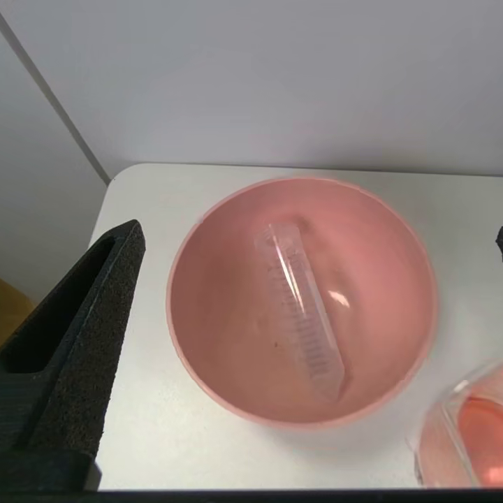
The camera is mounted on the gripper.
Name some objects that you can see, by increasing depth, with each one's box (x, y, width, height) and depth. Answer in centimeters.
- pink bowl: [167, 178, 270, 250]; 29.5 cm
- clear plastic tube: [256, 223, 88, 178]; 29.9 cm

